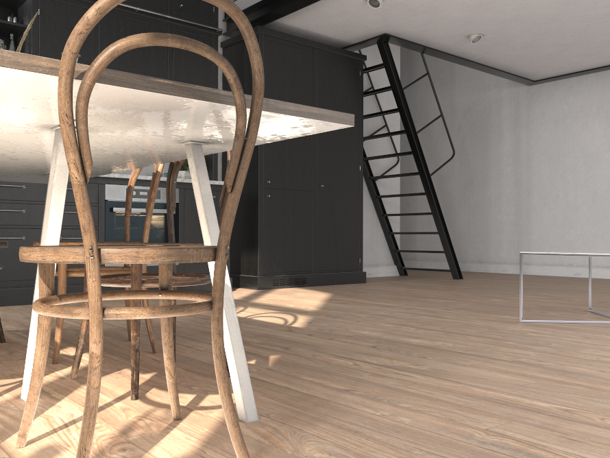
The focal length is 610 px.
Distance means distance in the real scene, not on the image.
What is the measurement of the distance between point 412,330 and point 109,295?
1.96 m

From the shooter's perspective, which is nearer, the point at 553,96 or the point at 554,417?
the point at 554,417

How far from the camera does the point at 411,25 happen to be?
5747 mm

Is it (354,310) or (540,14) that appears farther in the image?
(540,14)

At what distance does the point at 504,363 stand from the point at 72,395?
1524 millimetres

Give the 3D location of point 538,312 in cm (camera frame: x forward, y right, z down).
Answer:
(386, 147, 53)

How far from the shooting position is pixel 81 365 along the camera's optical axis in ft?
7.24

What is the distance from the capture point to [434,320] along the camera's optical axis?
348cm

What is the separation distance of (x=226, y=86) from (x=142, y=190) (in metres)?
1.67

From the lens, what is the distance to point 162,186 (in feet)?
15.9

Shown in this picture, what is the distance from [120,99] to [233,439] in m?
0.72

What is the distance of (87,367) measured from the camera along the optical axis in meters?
2.16

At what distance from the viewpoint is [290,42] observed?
572 cm

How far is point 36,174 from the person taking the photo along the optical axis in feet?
8.84

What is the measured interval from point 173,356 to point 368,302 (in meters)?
3.01

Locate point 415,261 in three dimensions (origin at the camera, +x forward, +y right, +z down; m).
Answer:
(9.34, 1.69, 0.50)

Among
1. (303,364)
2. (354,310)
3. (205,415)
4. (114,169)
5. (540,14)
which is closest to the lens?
(205,415)

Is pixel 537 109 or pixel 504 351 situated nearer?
pixel 504 351

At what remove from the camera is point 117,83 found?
1.12 meters

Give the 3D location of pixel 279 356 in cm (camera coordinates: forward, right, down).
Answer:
(239, -10, 50)

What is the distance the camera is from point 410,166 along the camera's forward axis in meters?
9.47

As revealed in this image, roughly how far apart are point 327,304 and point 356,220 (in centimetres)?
209

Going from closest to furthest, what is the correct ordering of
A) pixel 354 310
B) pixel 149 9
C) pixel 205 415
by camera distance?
pixel 205 415
pixel 354 310
pixel 149 9
